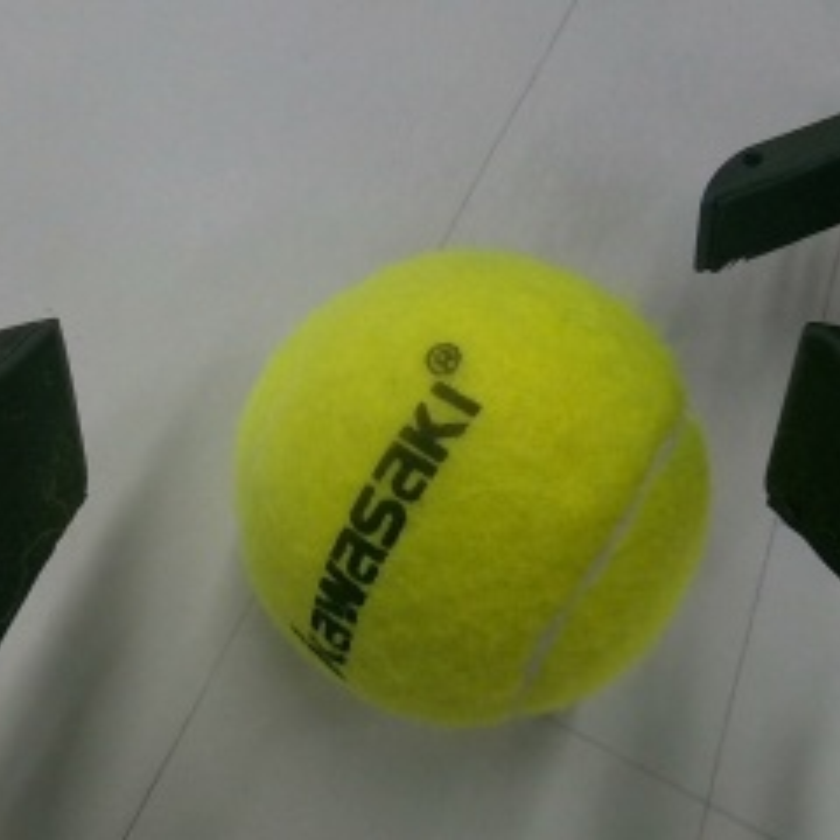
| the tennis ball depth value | 0.082 metres |
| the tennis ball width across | 0.059 metres |
